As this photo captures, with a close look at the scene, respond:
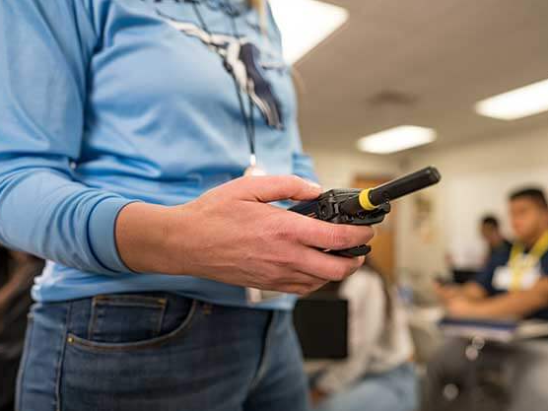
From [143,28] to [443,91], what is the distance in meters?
2.27

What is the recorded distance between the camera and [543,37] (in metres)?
0.65

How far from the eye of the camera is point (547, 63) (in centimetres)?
78

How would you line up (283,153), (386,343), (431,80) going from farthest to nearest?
(431,80)
(386,343)
(283,153)

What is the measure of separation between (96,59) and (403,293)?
132 inches

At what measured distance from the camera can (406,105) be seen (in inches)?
108

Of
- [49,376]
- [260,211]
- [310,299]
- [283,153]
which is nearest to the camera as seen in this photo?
[260,211]

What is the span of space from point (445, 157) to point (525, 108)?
1755 millimetres

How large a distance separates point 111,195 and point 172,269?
0.08 m

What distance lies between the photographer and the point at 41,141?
0.35 meters

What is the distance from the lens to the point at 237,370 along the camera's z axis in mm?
432

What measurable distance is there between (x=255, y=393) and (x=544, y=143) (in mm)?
4343

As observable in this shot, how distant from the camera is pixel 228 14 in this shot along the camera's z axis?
0.53 metres

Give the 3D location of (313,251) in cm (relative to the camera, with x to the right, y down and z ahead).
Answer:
(3, 3, 29)

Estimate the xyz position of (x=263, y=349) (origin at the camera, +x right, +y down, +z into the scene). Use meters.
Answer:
(-0.01, 0.16, 0.47)

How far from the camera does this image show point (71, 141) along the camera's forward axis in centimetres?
39

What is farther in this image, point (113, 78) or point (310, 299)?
point (310, 299)

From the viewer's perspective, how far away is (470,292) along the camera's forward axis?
2.48 metres

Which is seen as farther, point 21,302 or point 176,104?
point 21,302

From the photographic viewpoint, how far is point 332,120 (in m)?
3.72

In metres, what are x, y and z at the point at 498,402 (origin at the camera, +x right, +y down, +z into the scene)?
(0.94, 0.83, 1.80)

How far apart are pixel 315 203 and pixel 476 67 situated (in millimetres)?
1584

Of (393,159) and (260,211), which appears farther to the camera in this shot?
(393,159)
